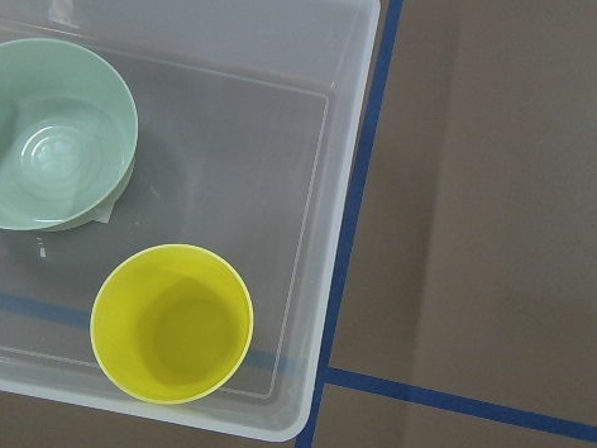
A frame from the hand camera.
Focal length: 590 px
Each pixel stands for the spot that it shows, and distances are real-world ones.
distance from pixel <220, 187> to pixel <425, 105> ... 15.6 centimeters
pixel <392, 5> distance from viewpoint ... 43.7 centimeters
pixel <454, 352> depth value ... 37.0 centimeters
est. distance pixel <9, 220> to pixel <392, 5> ... 30.2 centimeters
pixel <220, 187> depth from viewpoint ... 39.1 centimeters
